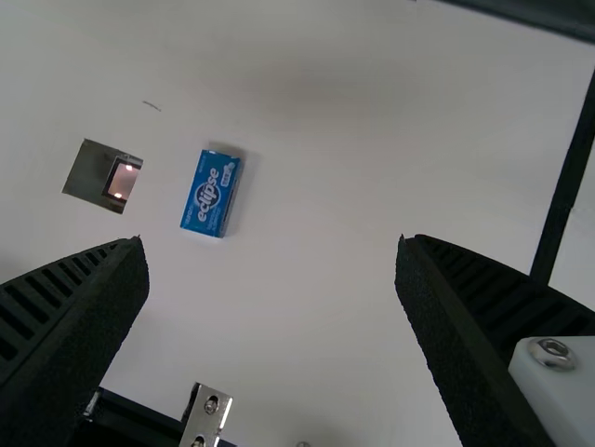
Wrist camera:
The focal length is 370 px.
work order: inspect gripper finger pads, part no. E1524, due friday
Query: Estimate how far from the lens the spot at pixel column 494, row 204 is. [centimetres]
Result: 33.6
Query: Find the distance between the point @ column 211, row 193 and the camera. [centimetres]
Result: 33.4
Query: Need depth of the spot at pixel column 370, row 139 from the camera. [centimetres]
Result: 35.1
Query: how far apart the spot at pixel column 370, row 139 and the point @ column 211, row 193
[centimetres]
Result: 15.9
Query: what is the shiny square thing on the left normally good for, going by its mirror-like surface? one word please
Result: reflecting
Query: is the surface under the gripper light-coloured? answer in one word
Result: yes
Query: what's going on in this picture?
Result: a gripper with two dark ribbed fingers is over a pale surface holding a small blue eclipse pack and a shiny square piece.
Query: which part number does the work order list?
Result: part no. E1524
